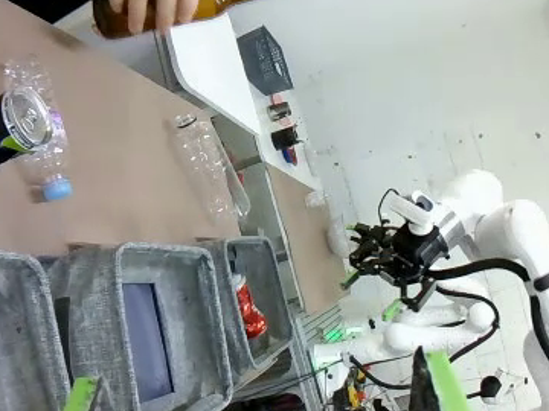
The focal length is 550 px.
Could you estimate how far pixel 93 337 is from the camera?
1.629 ft

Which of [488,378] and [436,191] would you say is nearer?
[488,378]

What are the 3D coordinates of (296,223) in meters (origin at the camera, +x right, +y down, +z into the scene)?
(0.089, 0.070, 2.216)

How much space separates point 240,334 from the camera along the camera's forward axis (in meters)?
0.84

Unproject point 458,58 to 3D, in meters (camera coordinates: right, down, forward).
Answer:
(1.232, -0.989, 3.485)

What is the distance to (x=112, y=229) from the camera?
72.9 cm

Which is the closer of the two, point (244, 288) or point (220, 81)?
point (244, 288)

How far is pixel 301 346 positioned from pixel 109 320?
1.62 m

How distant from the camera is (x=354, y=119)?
3.69 metres

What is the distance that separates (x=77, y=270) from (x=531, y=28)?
3.64m

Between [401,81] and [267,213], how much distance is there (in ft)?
6.45

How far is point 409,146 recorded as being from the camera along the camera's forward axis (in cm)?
357.1

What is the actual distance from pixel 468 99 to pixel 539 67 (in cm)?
54.4

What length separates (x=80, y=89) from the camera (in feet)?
2.43

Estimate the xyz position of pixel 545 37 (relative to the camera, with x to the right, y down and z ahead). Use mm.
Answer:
(1823, -1143, 3306)

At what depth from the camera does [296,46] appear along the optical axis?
3.21 meters

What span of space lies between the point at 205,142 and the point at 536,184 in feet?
9.28

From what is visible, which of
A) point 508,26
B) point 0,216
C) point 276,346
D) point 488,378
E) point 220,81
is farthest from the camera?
point 508,26

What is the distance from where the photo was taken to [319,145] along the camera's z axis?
3752 millimetres

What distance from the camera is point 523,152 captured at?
11.002 ft

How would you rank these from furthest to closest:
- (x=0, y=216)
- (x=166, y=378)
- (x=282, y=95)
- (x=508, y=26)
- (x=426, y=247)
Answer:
1. (x=508, y=26)
2. (x=282, y=95)
3. (x=426, y=247)
4. (x=166, y=378)
5. (x=0, y=216)

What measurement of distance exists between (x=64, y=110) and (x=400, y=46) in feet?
10.39

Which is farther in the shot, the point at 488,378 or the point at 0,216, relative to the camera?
the point at 488,378
